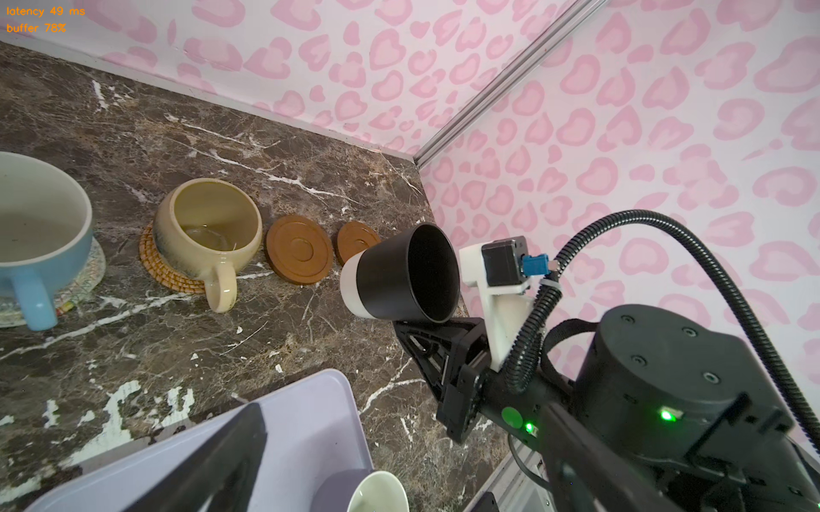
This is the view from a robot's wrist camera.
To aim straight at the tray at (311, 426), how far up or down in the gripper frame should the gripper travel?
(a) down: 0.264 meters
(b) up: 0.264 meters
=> a
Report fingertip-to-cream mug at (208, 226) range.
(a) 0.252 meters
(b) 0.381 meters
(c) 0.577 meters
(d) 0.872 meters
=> b
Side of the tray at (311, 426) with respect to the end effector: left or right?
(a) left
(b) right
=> a
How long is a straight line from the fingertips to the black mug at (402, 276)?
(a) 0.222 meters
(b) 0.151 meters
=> b
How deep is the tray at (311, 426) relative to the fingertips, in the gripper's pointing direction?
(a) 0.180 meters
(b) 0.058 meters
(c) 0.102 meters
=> a
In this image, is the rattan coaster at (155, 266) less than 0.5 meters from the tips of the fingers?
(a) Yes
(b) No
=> a
